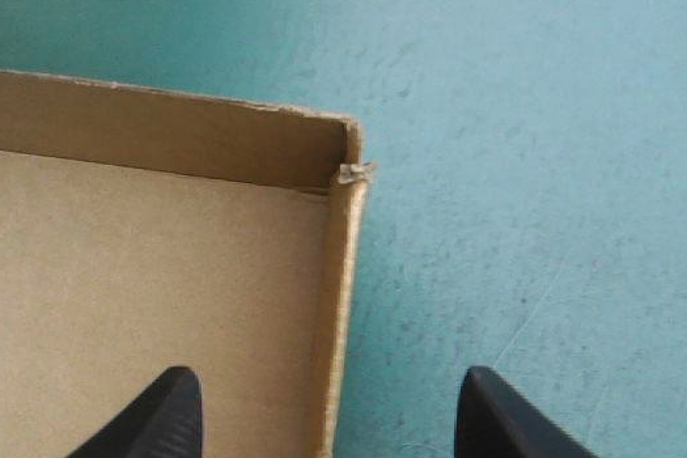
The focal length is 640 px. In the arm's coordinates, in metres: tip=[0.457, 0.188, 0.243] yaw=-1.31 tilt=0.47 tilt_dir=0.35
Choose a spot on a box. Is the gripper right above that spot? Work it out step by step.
Box: at (102, 234)
Spot straight below the gripper: (336, 358)
Offset right in the picture ≈ -0.101 m
Offset up in the picture ≈ 0.051 m
Picture right, in the arm's axes = (cos(yaw), sin(yaw)) = (cos(-1.31), sin(-1.31)) = (0.258, -0.966)
Picture up, in the arm's axes = (-sin(yaw), cos(yaw)) = (0.966, 0.258)
Move = offset right × picture right + offset up × picture up = -0.101 × (0.258, -0.966) + 0.051 × (0.966, 0.258) = (0.023, 0.111) m
Target = tip + move = (0.457, 0.188) + (0.023, 0.111) = (0.480, 0.299) m
Distance to move = √(0.023² + 0.111²) = 0.113 m
Lined up (within 0.02 m)? 0.113 ≥ 0.02, so no
